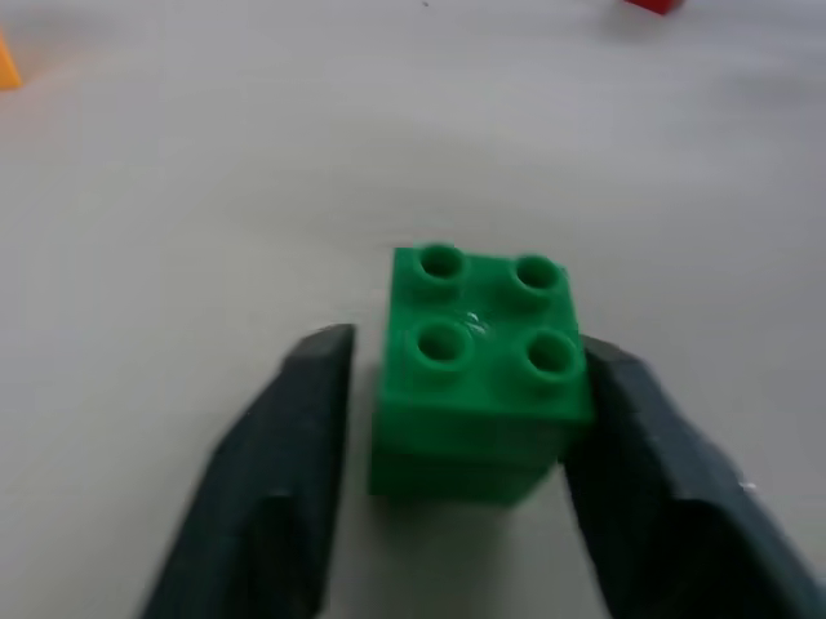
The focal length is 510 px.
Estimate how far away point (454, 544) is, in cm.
9.0
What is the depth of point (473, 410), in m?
0.074
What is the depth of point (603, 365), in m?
0.080
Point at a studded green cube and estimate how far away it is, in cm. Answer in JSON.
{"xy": [478, 388], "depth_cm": 7.6}
